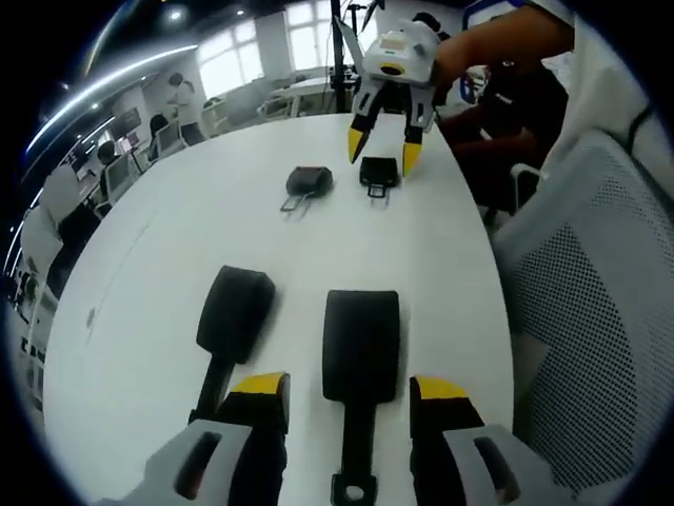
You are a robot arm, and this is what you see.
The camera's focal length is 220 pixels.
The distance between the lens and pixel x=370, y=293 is 145mm.
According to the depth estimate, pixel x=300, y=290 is 189mm from the camera.
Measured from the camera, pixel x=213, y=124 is 1945mm away.
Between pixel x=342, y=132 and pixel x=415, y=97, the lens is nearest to pixel x=415, y=97.
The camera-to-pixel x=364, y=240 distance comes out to 217mm.
